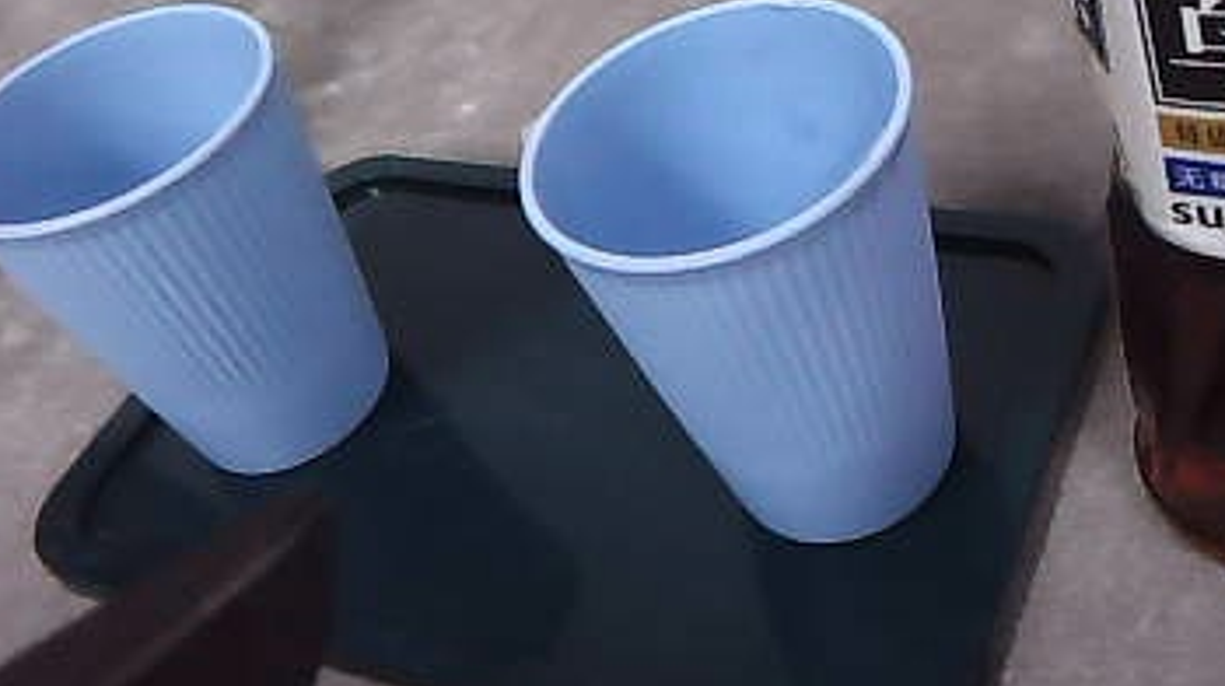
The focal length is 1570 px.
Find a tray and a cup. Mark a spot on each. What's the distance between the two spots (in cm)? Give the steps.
Tray: pixel (547, 565), depth ≈ 38.0 cm
Cup: pixel (246, 281), depth ≈ 38.1 cm
Difference across the image ≈ 10.0 cm
Depth difference = 38.1 - 38.0 = 0.1 cm
Distance = √(difference across the image² + depth difference²) = √(10.0² + 0.1²) = 10.0 cm
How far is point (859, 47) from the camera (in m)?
0.33
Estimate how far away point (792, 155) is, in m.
0.36
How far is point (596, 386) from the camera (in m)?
0.42
